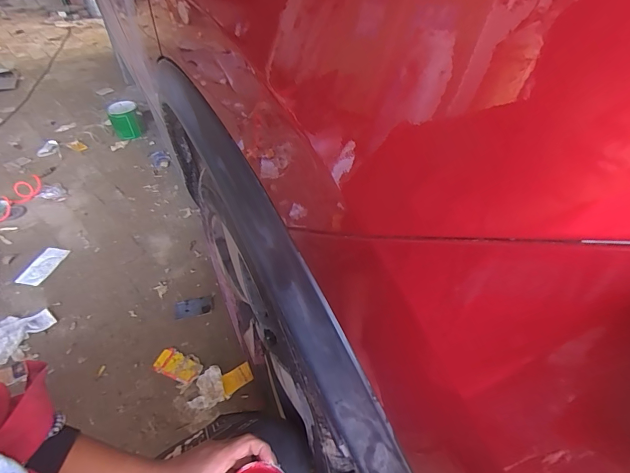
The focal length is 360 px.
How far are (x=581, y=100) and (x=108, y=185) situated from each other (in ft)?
6.146

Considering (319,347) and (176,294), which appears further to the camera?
(176,294)

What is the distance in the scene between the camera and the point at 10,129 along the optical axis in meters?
2.133

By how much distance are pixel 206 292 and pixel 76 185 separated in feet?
3.230

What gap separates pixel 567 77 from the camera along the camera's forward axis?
0.761 ft

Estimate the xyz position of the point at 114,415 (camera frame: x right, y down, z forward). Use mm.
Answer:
(-511, 455, 924)

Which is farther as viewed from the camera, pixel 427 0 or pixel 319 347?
pixel 427 0

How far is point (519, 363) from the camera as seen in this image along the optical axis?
16.52 inches

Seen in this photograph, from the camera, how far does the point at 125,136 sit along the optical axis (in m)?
2.005

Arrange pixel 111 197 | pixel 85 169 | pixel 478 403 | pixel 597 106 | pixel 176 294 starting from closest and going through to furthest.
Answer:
pixel 597 106
pixel 478 403
pixel 176 294
pixel 111 197
pixel 85 169

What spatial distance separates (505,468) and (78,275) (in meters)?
1.391

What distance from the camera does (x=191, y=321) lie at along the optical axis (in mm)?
1144

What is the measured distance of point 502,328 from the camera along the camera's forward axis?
0.431 meters

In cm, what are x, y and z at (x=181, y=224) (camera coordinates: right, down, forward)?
(-55.2, -4.8, 150.6)

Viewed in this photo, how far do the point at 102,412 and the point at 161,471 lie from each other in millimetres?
644

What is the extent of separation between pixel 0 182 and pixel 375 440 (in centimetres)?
211.2

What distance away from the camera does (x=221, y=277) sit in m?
0.932

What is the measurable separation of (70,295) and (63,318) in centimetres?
9.9

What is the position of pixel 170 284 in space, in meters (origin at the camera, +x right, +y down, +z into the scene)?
(-0.501, 0.165, 1.259)

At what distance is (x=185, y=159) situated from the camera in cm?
83.9

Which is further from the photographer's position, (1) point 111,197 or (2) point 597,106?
(1) point 111,197

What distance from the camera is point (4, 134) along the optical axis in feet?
6.735

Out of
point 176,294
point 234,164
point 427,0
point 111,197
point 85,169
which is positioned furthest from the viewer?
point 85,169
